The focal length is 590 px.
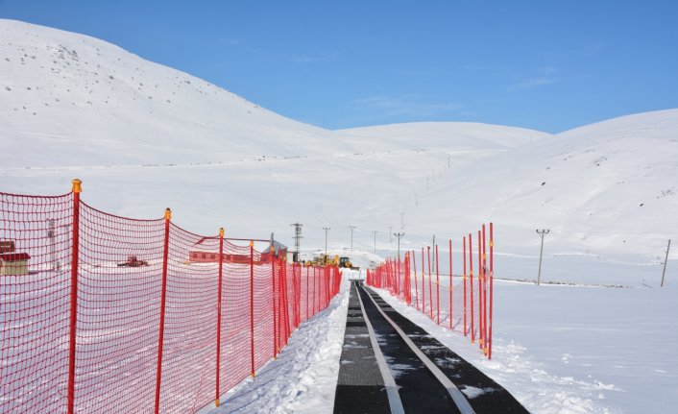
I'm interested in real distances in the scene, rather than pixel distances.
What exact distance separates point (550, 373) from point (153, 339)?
12476 millimetres

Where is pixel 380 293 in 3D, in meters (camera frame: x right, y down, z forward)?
(3.37, 6.96, 47.19)

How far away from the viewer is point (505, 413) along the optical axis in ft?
26.3

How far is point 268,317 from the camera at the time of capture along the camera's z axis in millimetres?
23531

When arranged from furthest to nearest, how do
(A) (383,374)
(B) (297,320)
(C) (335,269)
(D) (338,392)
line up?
(C) (335,269), (B) (297,320), (A) (383,374), (D) (338,392)

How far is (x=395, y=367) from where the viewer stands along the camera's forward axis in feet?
37.9

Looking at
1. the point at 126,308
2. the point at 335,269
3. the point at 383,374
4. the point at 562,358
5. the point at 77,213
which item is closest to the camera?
the point at 77,213

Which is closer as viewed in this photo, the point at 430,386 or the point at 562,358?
the point at 430,386

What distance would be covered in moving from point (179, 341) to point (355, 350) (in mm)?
6202

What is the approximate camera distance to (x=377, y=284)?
66.6 meters

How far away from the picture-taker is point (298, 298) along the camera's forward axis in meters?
21.7

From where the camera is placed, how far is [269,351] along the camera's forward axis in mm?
14492

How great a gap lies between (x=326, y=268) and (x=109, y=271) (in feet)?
77.9

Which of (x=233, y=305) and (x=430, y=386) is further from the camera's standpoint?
(x=233, y=305)

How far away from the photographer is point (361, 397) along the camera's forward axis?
8930 millimetres

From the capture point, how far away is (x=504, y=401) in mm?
8656

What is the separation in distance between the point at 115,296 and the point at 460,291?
72.3 ft

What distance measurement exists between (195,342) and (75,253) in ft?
40.8

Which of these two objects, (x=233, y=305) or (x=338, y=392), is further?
(x=233, y=305)

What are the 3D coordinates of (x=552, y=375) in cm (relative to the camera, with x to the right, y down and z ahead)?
(407, 320, 1115)

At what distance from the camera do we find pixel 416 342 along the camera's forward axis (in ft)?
50.4

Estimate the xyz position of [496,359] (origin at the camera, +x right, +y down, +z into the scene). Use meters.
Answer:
(3.45, 3.34, 12.80)

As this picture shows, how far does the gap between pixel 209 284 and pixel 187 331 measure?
21009 millimetres
